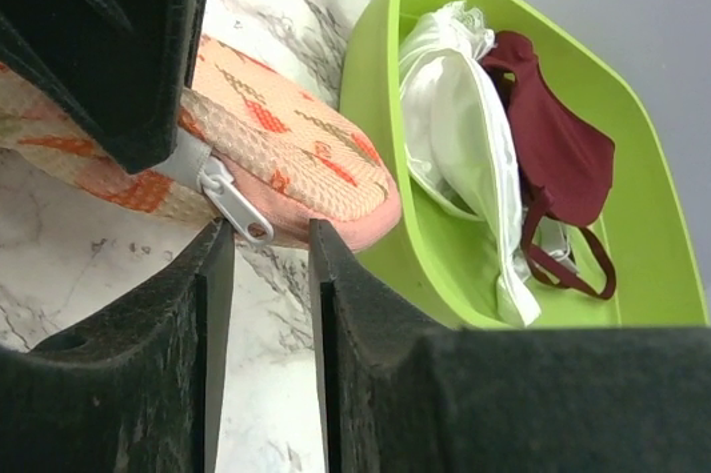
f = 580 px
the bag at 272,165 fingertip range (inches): 0.7
